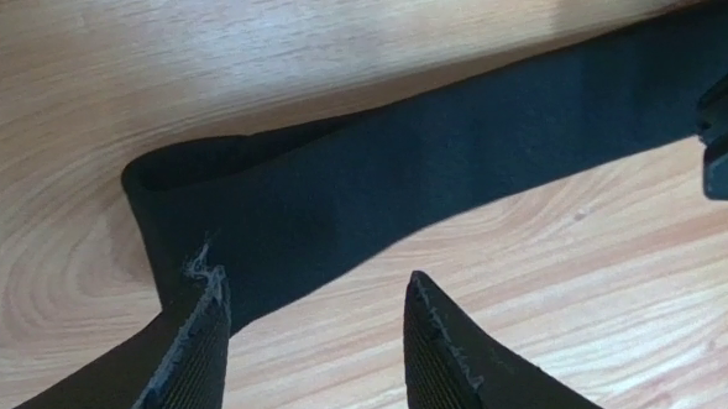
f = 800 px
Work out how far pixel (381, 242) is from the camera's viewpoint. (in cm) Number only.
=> 20
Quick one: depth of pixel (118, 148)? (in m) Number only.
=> 0.16
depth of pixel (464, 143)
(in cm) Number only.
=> 20
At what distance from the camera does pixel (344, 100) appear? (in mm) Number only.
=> 181
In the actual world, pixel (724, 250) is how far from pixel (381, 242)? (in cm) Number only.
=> 13
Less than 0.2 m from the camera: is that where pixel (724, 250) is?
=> No
